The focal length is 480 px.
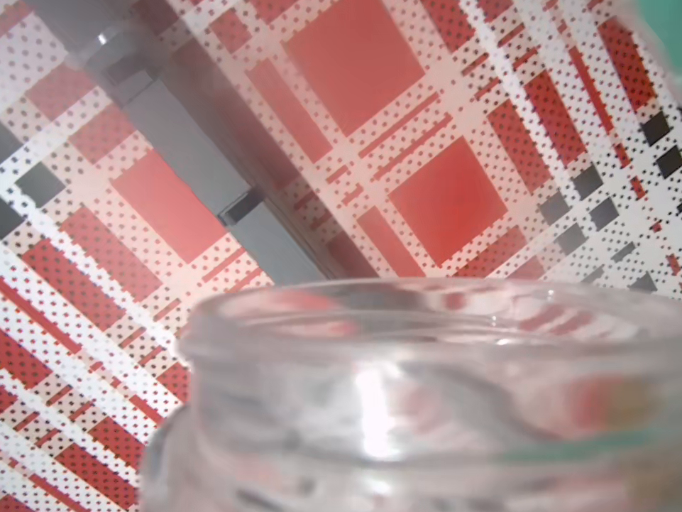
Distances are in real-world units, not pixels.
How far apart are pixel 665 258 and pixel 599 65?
0.553ft

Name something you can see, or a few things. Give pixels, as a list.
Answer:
- open jar (453,451)

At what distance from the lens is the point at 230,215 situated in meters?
0.326

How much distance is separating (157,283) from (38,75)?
5.41 inches

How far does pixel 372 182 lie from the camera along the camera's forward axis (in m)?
0.363

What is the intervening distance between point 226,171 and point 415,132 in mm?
133

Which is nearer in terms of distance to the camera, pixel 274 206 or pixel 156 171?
pixel 274 206

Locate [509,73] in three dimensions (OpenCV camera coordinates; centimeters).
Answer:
(12.6, -12.7, 34.2)

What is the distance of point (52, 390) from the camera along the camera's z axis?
41.1cm

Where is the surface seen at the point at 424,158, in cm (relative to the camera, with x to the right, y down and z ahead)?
(6.5, -6.9, 35.9)

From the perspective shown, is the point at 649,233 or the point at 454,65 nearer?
the point at 454,65

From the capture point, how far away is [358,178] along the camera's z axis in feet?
1.191

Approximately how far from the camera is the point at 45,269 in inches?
15.09

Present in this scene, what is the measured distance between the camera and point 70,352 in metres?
0.402

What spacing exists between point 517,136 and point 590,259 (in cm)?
12.1

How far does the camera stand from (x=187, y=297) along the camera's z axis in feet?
1.271

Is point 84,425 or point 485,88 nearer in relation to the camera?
point 485,88

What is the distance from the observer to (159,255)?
379mm
